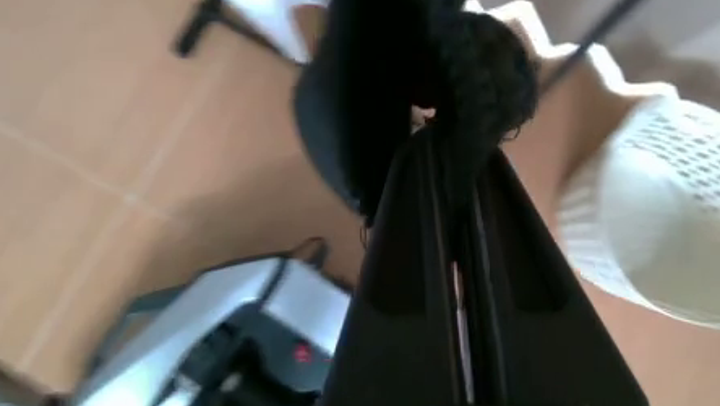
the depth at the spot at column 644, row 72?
Around 117.5 centimeters

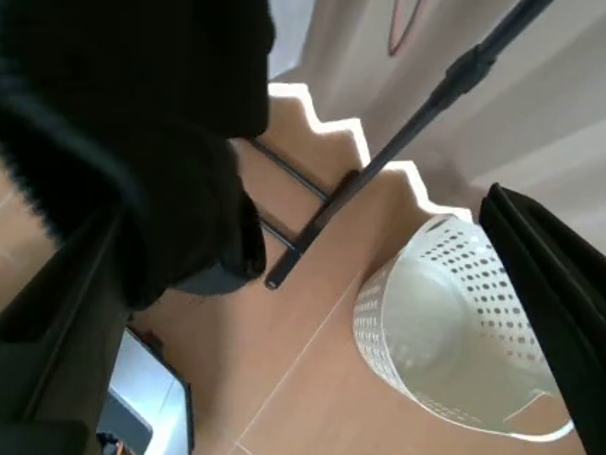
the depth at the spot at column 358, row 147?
Around 137.1 centimeters

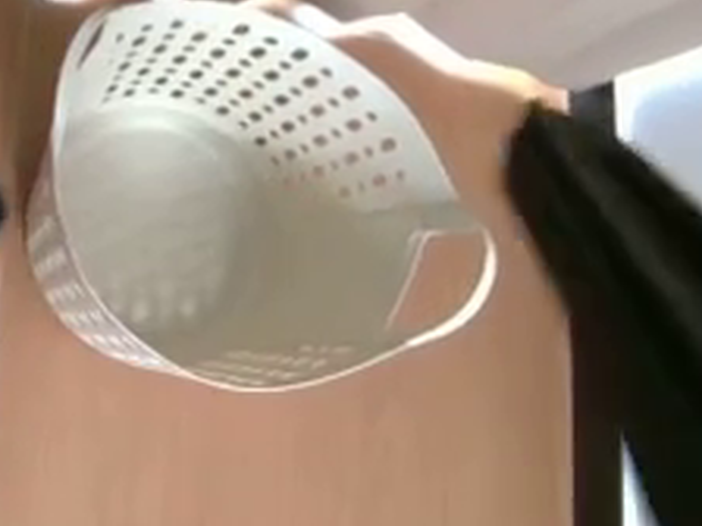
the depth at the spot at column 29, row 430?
Around 119.0 centimeters

